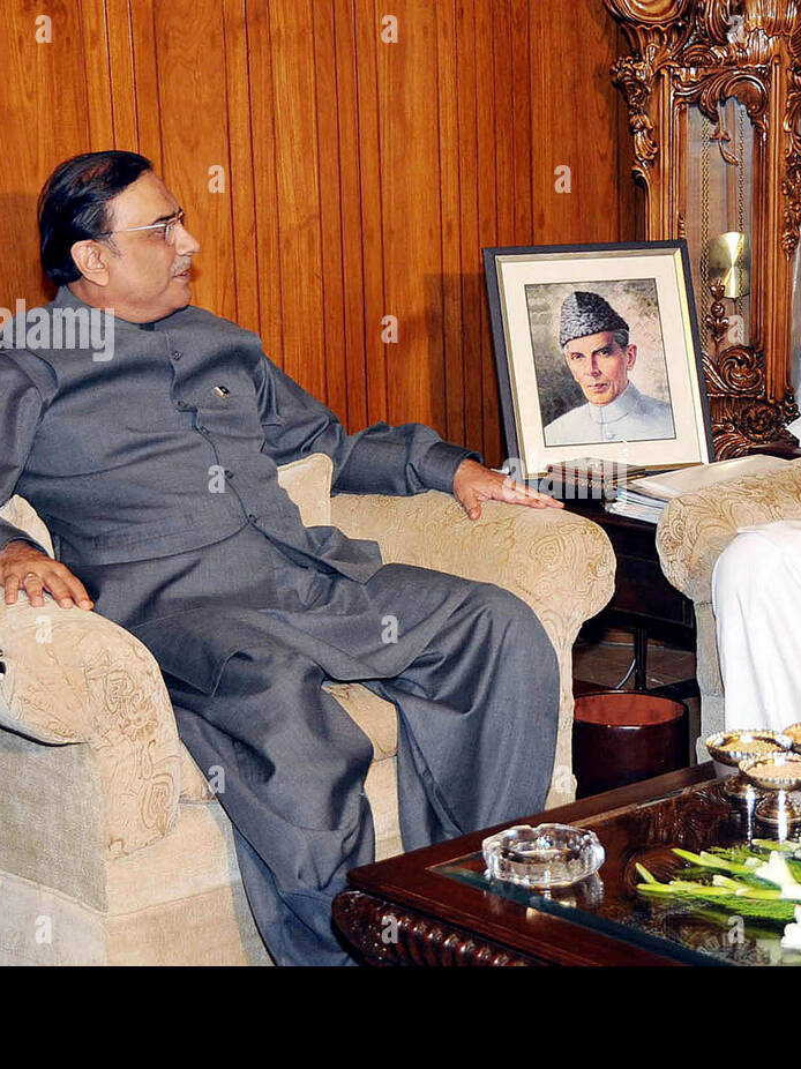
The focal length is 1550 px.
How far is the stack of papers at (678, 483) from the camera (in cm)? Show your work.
Endpoints: (605, 510), (789, 464)
Real size ~ 38.8 cm
Size in the image = sqrt((789 - 605)**2 + (510 - 464)**2) = 190 px
Distance from the camera = focal length * real size / size in the image = 1550 * 38.8 / 190 = 316.5 cm
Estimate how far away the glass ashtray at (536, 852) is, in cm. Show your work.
Endpoints: (481, 855), (605, 855)
Real size ~ 14.3 cm
Size in the image = 605 - 481 = 124 px
Distance from the camera = focal length * real size / size in the image = 1550 * 14.3 / 124 = 178.8 cm
